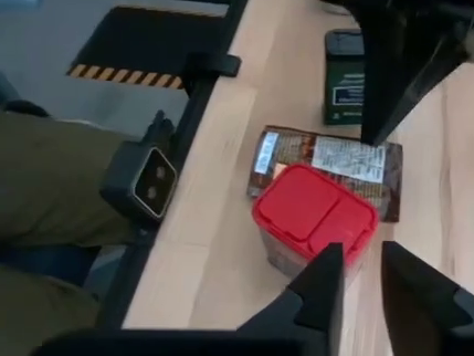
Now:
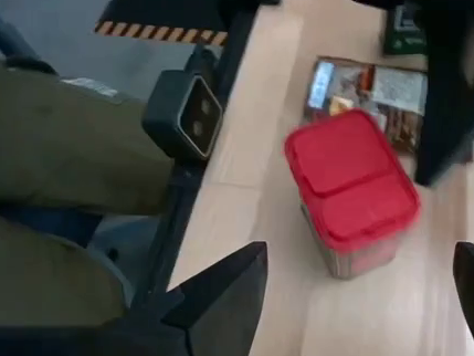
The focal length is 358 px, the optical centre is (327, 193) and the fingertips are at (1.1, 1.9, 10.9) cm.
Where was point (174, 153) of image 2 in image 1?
[129, 214]
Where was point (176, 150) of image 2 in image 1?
[131, 212]
